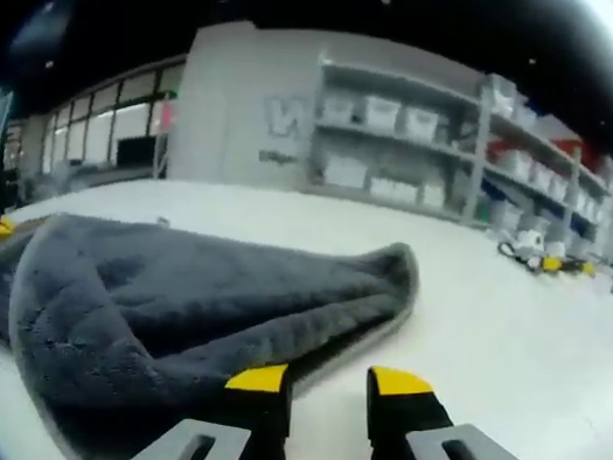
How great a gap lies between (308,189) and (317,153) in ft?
1.926

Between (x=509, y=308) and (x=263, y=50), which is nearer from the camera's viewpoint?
(x=509, y=308)

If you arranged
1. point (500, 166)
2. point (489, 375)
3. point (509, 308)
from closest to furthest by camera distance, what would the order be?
point (489, 375), point (509, 308), point (500, 166)

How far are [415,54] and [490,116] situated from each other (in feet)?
3.801

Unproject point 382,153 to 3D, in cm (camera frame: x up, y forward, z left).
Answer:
(82.7, 247.6, -79.0)

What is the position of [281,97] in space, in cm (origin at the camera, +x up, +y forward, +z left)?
(146.7, 246.1, 28.6)

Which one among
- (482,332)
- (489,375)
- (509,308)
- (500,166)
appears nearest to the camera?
(489,375)

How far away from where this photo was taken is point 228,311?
14.0 centimetres

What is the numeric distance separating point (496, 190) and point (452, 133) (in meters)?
0.916

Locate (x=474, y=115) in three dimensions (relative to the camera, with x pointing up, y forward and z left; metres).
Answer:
(1.265, 1.963, -1.710)

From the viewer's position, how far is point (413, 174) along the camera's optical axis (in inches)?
97.17

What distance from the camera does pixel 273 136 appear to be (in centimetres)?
257.8

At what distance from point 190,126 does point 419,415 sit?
3.066 meters

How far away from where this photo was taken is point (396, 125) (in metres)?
1.889

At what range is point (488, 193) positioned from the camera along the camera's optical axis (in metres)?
2.387

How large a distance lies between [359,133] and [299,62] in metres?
1.090

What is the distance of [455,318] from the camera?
21.3 cm

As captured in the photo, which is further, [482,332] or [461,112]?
[461,112]

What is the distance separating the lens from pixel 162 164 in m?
2.489

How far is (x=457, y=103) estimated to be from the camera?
1836 mm

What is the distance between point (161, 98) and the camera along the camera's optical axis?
10.049 feet

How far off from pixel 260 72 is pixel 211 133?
0.881m

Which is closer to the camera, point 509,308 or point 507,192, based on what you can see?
point 509,308
